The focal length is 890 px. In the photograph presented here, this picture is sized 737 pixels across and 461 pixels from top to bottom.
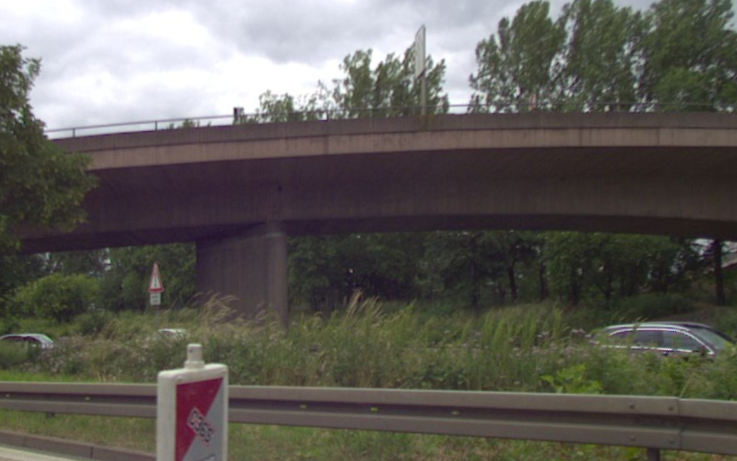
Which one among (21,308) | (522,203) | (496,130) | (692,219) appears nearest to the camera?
(21,308)

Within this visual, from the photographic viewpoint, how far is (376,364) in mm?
12130

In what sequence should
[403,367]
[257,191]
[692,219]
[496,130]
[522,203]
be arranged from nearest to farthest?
[403,367] < [496,130] < [257,191] < [522,203] < [692,219]

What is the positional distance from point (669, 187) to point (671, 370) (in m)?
31.0

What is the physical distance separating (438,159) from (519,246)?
71.2ft

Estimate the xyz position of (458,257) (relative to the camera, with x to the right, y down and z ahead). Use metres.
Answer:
(4.88, 1.55, 52.25)

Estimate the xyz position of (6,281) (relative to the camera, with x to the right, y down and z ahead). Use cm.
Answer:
(-775, 104, 1826)

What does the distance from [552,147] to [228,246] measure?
12.8 metres

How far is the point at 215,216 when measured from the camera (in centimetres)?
3444

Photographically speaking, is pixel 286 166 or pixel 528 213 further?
pixel 528 213

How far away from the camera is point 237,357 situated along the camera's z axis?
13035mm

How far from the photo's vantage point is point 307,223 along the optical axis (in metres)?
35.5

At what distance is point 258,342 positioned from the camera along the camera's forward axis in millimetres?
14459

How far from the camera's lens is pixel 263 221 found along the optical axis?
34652mm

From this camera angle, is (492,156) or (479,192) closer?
(492,156)

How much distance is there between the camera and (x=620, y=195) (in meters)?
38.5

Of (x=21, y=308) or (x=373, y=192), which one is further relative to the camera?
(x=373, y=192)

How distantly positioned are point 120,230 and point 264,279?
235 inches

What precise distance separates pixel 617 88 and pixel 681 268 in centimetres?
1179

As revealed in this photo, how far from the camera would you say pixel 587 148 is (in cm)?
3427

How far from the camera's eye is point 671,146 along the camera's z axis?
3490cm

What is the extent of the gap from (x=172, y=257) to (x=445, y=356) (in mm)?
60815

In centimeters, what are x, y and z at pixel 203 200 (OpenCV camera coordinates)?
(-643, -116, 3449)
